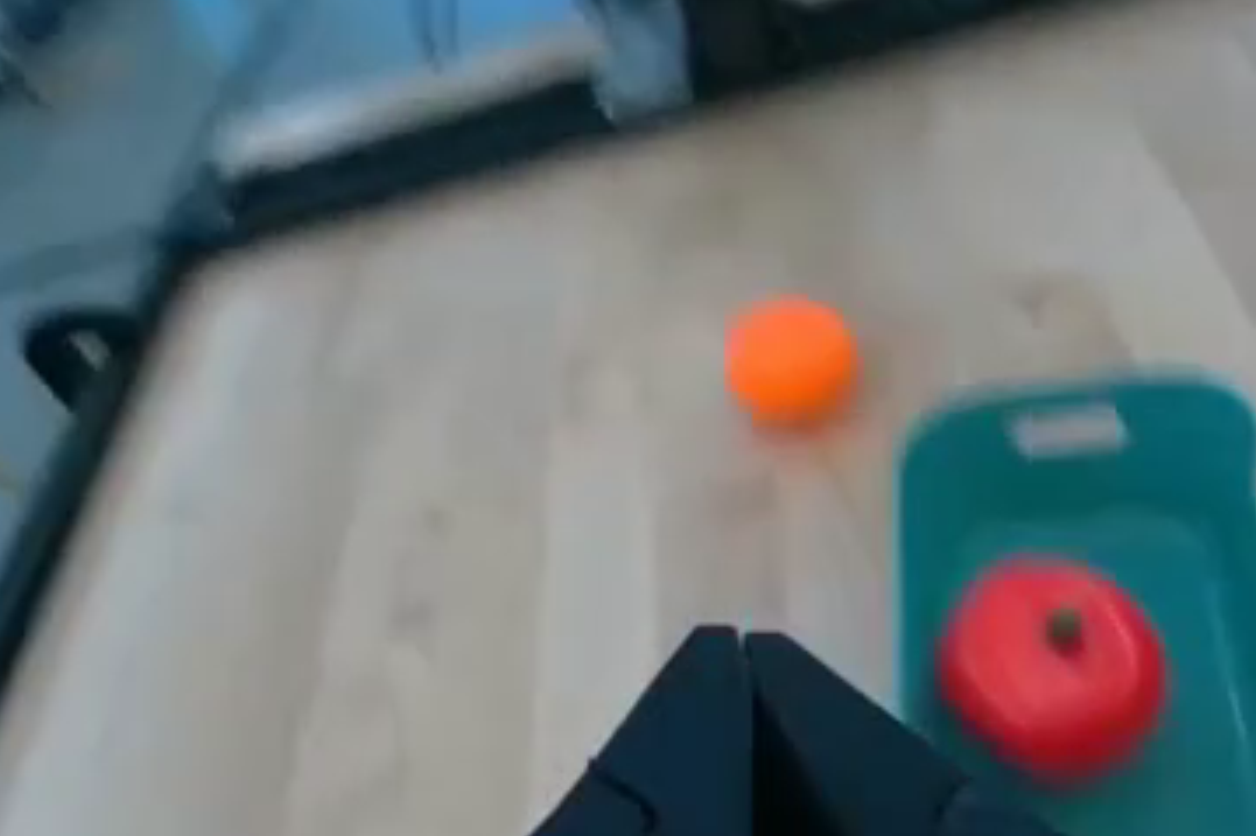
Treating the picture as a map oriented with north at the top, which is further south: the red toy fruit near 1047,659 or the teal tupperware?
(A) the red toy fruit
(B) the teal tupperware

A

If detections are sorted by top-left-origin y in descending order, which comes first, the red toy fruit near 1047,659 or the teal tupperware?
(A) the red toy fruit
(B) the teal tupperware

A

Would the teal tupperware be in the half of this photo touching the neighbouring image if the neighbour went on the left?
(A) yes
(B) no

B

